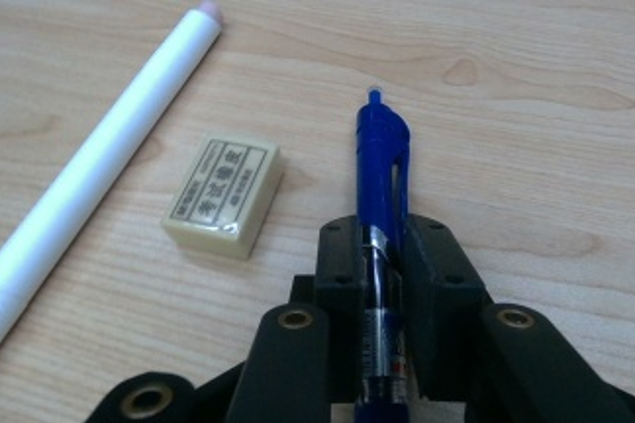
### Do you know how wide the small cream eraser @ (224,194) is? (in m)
About 0.024 m

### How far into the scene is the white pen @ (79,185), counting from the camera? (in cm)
About 11.9 cm

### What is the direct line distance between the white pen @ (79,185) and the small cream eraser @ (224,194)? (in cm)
About 4.3 cm

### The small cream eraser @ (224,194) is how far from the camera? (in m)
About 0.113 m

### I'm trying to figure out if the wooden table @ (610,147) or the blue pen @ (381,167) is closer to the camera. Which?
The blue pen

